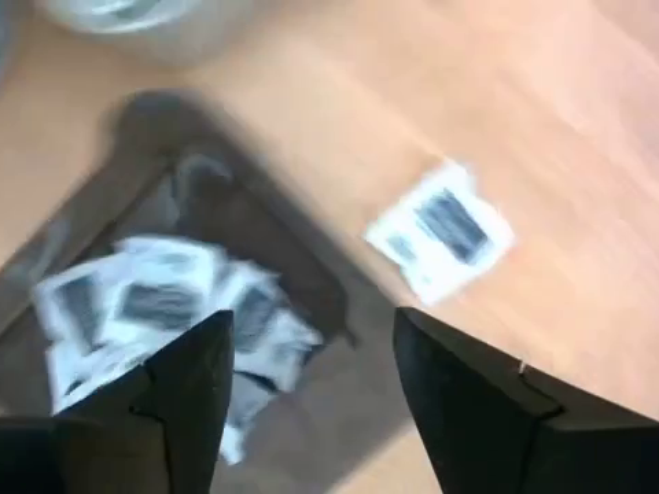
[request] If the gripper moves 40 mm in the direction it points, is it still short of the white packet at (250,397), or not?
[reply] yes
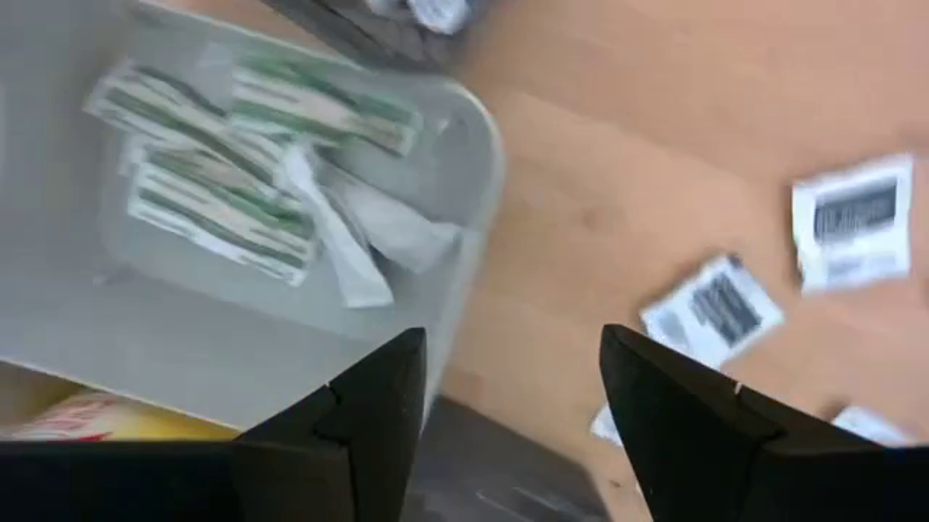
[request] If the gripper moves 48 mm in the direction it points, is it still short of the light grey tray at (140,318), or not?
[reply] yes
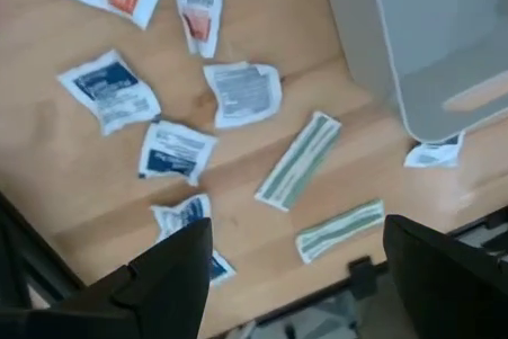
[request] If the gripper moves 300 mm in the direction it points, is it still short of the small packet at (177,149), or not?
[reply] no
